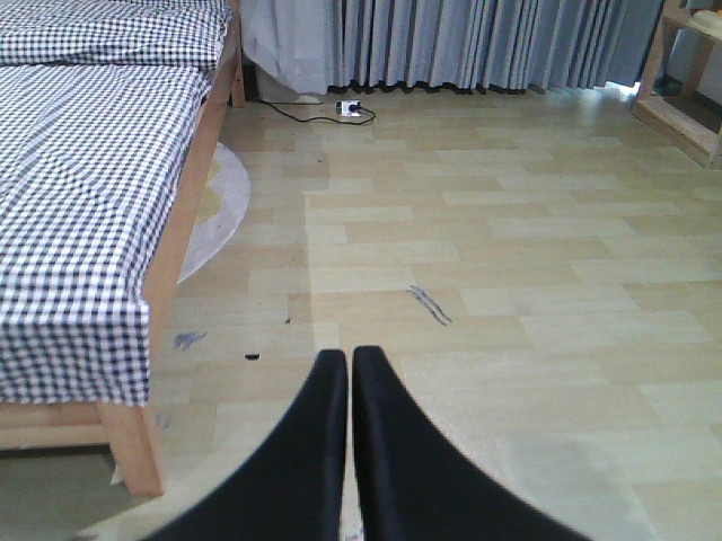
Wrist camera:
Give me the depth of the spot at (x=252, y=151).
1: 2066 mm
2: 3223 mm
Answer:
1: 2066 mm
I want to know how far the spot at (x=133, y=515) is from the camera.
1: 1464 mm
2: 739 mm
3: 1041 mm
Answer:
3: 1041 mm
Tell which is farther away: the spot at (x=112, y=278) or the spot at (x=196, y=381).
1: the spot at (x=196, y=381)
2: the spot at (x=112, y=278)
Answer:
1: the spot at (x=196, y=381)
How far into the scene is the spot at (x=166, y=166), counting from the camera?
1: 1180 mm
2: 2095 mm
3: 664 mm
Answer:
1: 1180 mm
The spot at (x=70, y=419) and the spot at (x=591, y=215): which is further from the camera?
1: the spot at (x=70, y=419)
2: the spot at (x=591, y=215)
Answer:
2: the spot at (x=591, y=215)
